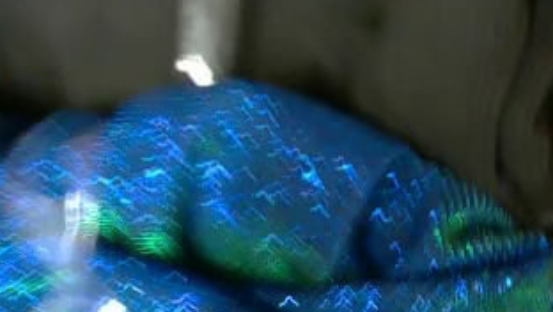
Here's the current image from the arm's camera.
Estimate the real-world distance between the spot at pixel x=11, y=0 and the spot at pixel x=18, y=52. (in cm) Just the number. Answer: 2
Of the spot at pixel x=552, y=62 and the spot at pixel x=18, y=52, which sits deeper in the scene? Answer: spot at pixel x=18, y=52
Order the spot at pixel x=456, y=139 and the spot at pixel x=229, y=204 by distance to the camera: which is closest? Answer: spot at pixel x=229, y=204
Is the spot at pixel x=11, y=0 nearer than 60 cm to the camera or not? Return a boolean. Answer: true
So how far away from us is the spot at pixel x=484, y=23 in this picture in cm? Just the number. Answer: 19
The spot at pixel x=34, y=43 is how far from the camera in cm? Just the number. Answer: 25
